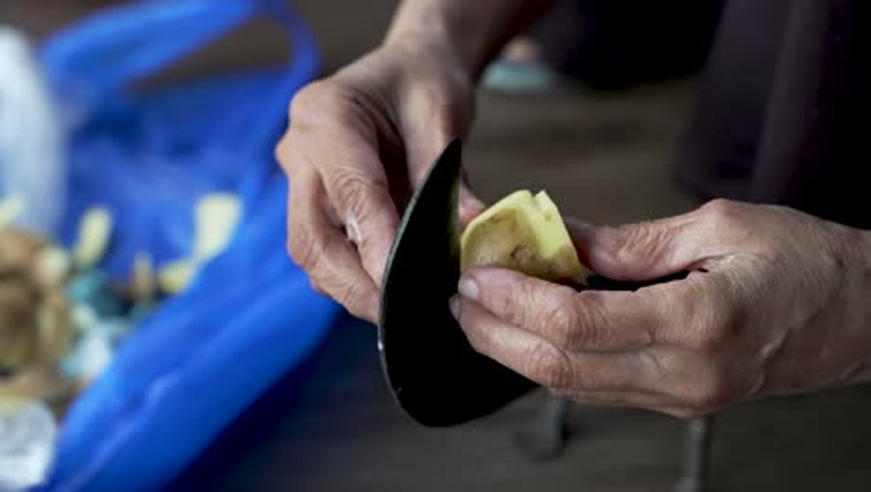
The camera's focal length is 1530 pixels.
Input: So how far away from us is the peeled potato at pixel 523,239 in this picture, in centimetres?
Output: About 55.2 centimetres.
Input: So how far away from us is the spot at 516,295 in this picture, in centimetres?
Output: About 51.8 centimetres.
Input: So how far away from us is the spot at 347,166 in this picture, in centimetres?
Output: About 58.9 centimetres.
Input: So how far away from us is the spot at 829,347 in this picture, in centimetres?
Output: About 54.7 centimetres.
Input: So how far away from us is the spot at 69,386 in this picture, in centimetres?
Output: About 79.4 centimetres.
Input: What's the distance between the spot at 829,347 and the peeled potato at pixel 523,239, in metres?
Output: About 0.115 metres.
